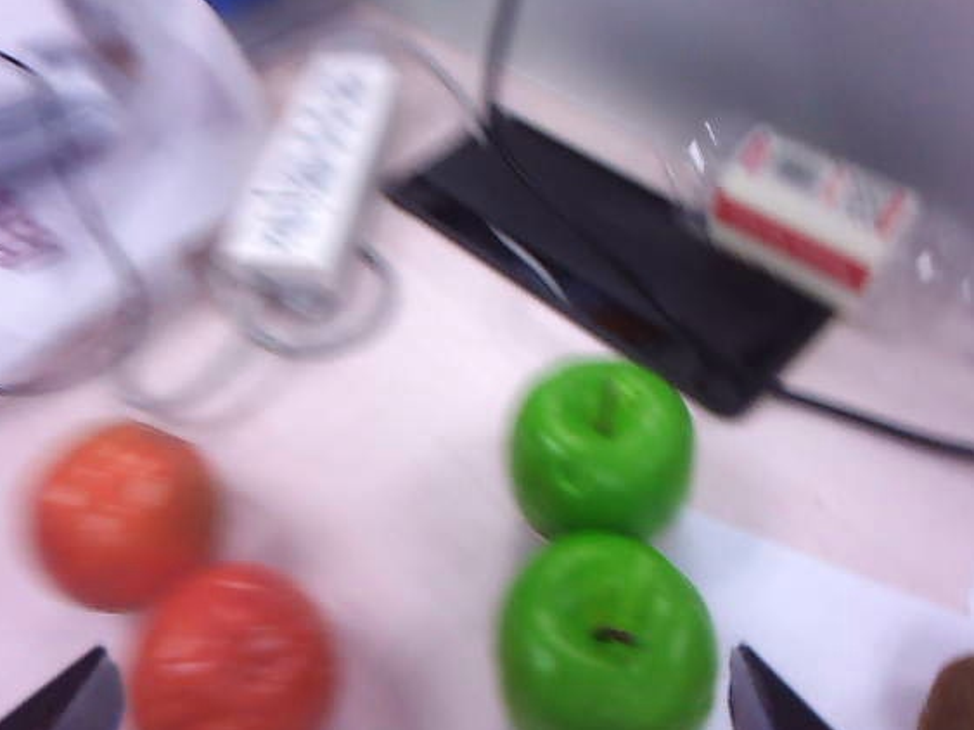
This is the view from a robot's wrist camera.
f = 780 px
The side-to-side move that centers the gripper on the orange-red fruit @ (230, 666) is three inches left.
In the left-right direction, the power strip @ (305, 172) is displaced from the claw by four inches left.
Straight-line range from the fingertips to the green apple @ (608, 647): seven inches.
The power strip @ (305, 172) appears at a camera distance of eighteen inches.
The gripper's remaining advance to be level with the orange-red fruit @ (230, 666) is four inches.
